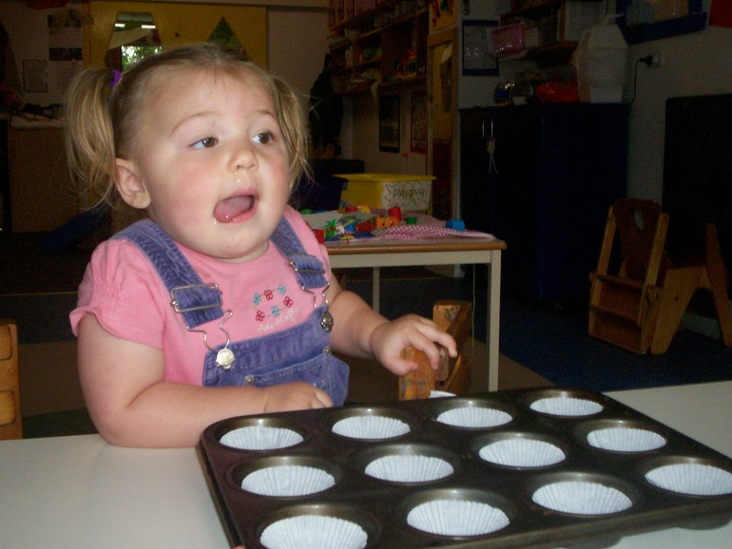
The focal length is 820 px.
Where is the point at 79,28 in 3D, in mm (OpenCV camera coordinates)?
(-2778, -2384, 7962)

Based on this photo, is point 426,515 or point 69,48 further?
point 69,48

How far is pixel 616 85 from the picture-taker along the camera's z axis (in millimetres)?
3979

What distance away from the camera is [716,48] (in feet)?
11.1

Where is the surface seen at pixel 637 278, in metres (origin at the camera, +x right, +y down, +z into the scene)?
(1.16, 0.02, 3.45)

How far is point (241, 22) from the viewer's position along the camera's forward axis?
8.25 meters

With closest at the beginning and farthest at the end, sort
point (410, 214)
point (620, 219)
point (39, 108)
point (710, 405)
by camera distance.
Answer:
point (710, 405)
point (410, 214)
point (620, 219)
point (39, 108)

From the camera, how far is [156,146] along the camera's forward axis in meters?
0.86

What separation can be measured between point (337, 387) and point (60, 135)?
286 inches

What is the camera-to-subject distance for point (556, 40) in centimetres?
430

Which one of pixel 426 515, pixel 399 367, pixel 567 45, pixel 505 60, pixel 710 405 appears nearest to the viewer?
pixel 426 515

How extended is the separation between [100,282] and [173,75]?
0.24m

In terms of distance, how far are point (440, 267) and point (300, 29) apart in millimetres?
4146

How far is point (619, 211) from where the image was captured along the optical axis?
11.3 ft

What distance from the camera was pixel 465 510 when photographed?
1.59 feet

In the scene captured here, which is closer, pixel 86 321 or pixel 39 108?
pixel 86 321

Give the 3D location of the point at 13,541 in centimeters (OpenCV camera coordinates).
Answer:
(-20, 16, 48)

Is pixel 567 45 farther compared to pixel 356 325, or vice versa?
pixel 567 45

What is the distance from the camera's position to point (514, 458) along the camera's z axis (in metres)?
0.57

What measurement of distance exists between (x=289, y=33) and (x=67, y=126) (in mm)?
7789

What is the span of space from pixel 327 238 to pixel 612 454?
5.54 feet

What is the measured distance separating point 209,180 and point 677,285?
276 centimetres

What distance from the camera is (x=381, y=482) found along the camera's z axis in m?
0.50
